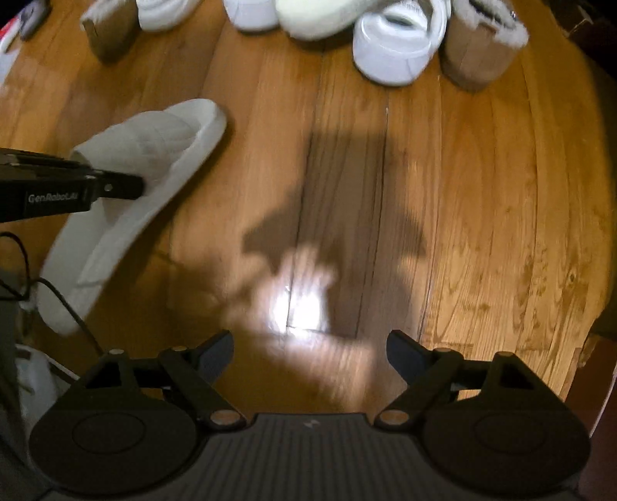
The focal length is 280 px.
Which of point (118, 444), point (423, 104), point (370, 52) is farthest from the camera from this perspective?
point (423, 104)

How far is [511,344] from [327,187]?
273mm

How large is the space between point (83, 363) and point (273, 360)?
0.945 ft

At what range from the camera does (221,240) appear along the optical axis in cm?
27.4

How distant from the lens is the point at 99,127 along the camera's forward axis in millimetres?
274

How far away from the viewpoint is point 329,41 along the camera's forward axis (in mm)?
254

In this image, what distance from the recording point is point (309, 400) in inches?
11.04

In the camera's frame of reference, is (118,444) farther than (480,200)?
No

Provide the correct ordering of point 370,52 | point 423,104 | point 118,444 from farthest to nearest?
point 423,104, point 370,52, point 118,444

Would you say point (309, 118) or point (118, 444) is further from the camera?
point (309, 118)

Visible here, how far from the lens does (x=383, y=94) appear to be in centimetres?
25.7

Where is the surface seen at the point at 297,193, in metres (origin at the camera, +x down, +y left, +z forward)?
(-0.068, 0.011, 0.267)

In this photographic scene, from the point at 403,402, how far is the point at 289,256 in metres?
0.22

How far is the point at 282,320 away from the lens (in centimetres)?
27.5

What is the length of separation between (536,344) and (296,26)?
43.4cm

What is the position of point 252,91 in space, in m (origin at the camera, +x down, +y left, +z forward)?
(-0.185, 0.061, 0.263)

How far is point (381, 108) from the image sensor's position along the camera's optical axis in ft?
0.85

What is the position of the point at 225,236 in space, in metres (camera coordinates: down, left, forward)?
(-0.028, 0.083, 0.273)

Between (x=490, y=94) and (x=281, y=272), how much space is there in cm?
32.2

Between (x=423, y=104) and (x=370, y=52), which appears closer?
(x=370, y=52)

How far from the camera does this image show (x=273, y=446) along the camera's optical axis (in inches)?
1.88

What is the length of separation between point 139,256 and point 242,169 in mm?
150

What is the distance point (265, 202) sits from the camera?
270 millimetres
